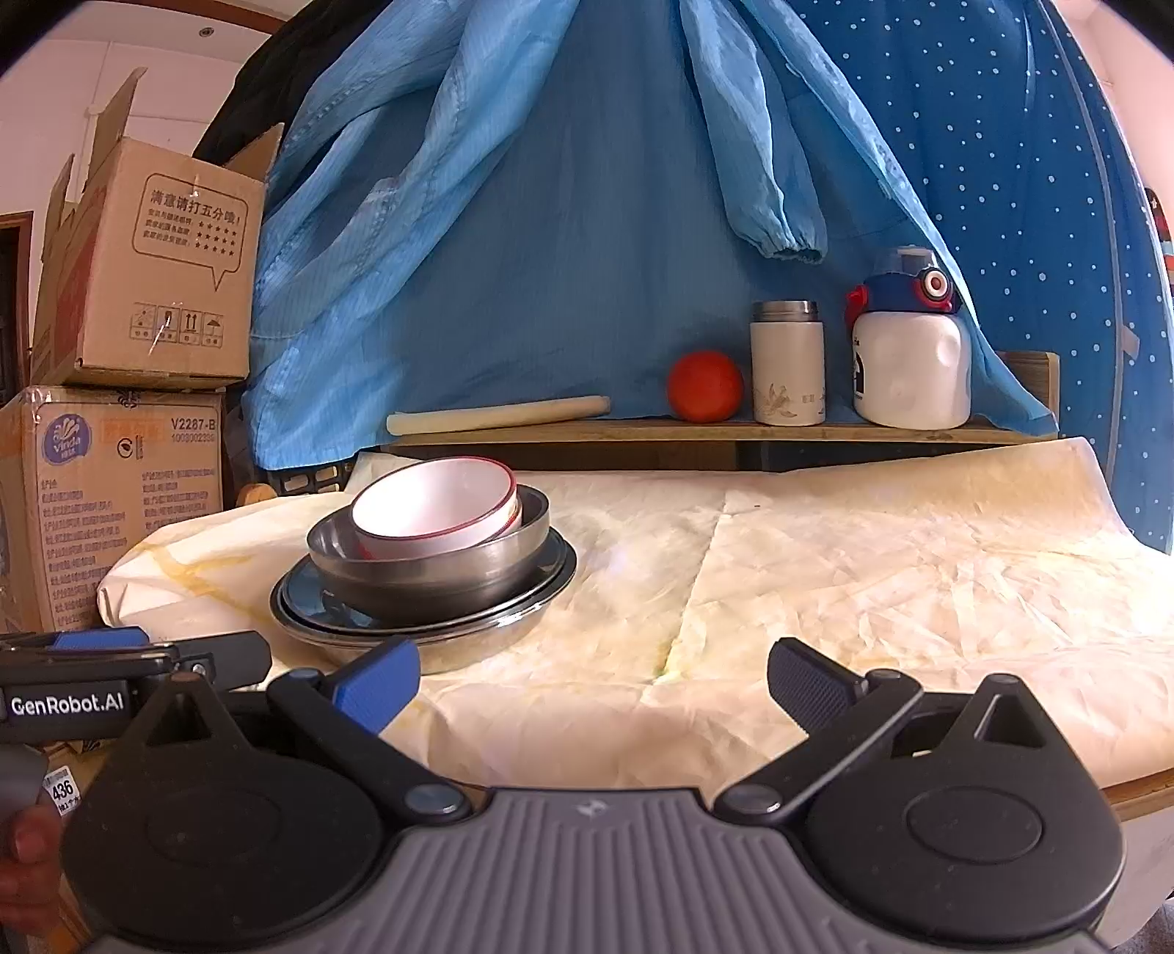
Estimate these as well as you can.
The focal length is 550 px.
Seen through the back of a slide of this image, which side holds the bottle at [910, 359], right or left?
Left

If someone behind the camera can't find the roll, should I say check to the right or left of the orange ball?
Left

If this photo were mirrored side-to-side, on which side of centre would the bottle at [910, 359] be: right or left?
Left

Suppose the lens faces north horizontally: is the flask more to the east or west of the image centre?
East

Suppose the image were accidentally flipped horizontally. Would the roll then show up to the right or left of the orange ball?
Right

